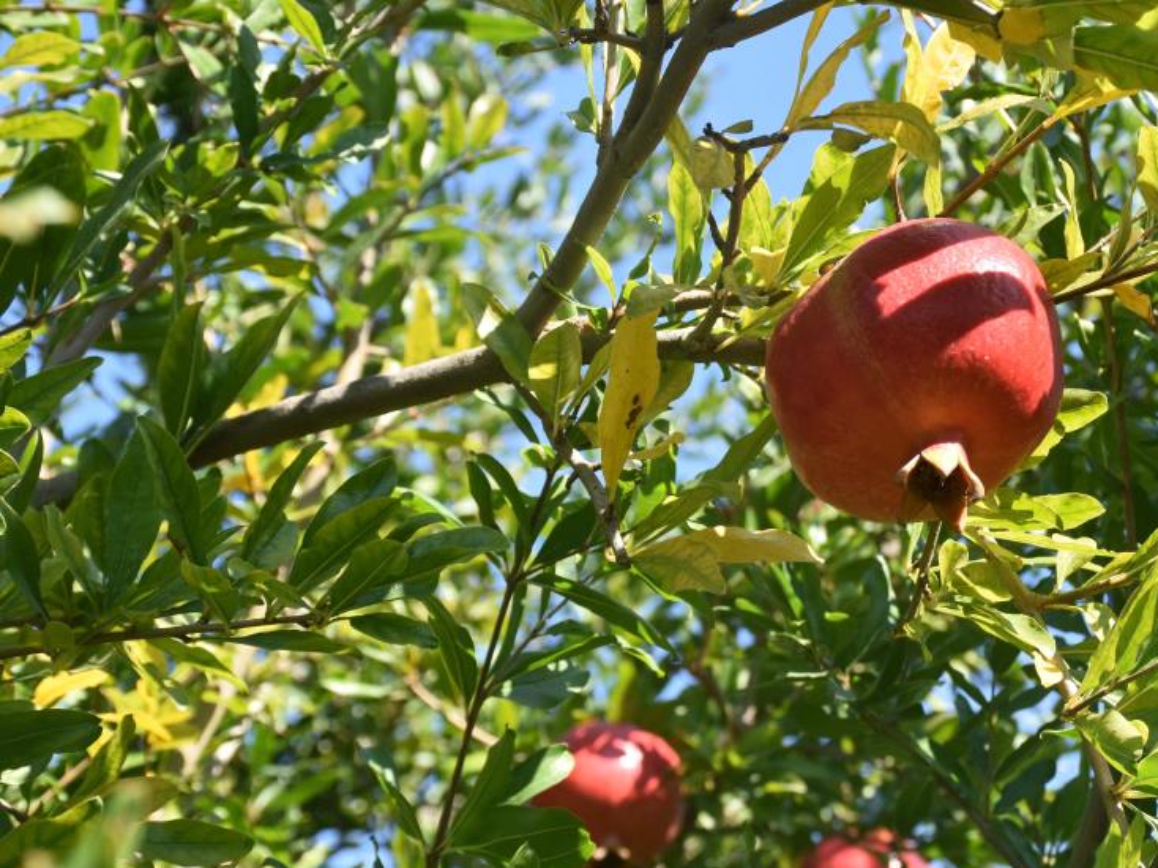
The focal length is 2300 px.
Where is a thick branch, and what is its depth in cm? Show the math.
Position in the image: (393, 398)
Endpoints: (40, 480), (759, 341)
Apparent size = √((759 − 40)² + (480 − 341)²) = 732 px
True size ≈ 24.1 cm
Distance = focal length × true size / apparent size = 2300 × 24.1 / 732 = 75.7 cm
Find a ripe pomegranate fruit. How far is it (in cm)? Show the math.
Position in the image: (915, 371)
Endpoints: (818, 494), (1019, 248)
Apparent size = √((1019 − 818)² + (494 − 248)²) = 318 px
True size ≈ 8.9 cm
Distance = focal length × true size / apparent size = 2300 × 8.9 / 318 = 64.4 cm
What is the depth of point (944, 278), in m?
0.637
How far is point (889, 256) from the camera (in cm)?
64.4
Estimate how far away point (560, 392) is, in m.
0.702
